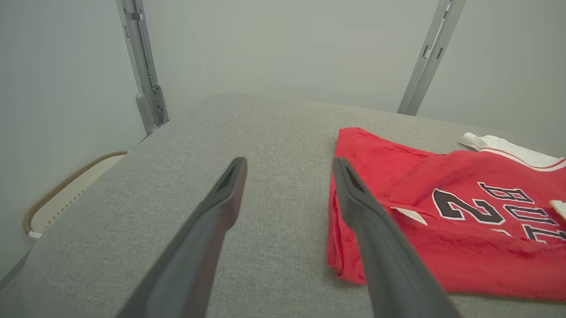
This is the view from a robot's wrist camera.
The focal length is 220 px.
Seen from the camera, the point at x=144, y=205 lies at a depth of 9 inches.
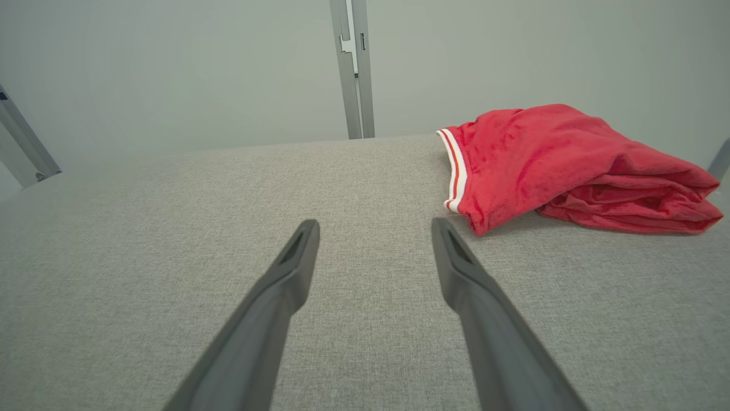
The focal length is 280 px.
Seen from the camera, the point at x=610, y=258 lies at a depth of 9 inches.
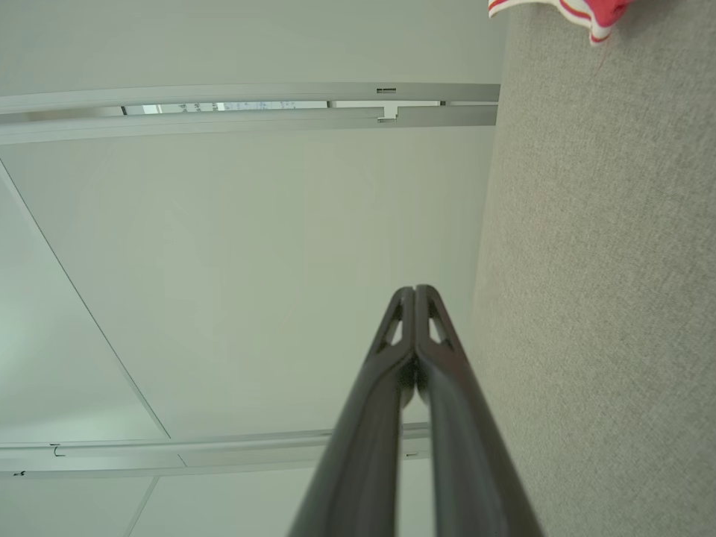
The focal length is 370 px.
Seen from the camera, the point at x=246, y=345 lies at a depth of 42 inches.
